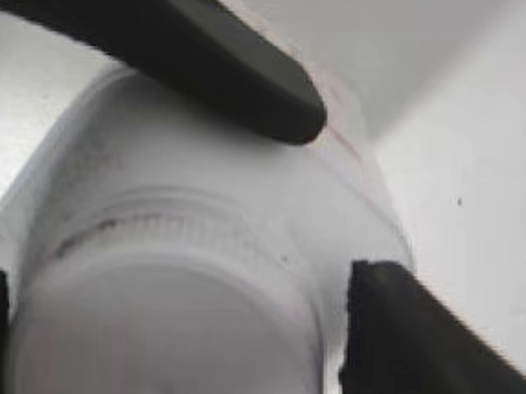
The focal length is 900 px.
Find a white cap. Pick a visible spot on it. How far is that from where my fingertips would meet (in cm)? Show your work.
Where the fingertips would meet: at (179, 334), depth ≈ 12.1 cm
White cap: at (166, 348), depth ≈ 10.5 cm
Forward = object depth - fingertip depth = 10.5 - 12.1 = -1.6 cm
Right of the fingertips ≈ -0.1 cm
Down from the fingertips ≈ -0.2 cm
Straight-line distance = √(forward² + right² + down²) = √((-1.6)² + (-0.1)² + (-0.2)²) = 1.6 cm
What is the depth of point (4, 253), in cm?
12.9
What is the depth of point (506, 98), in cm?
21.1
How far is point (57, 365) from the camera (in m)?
0.11
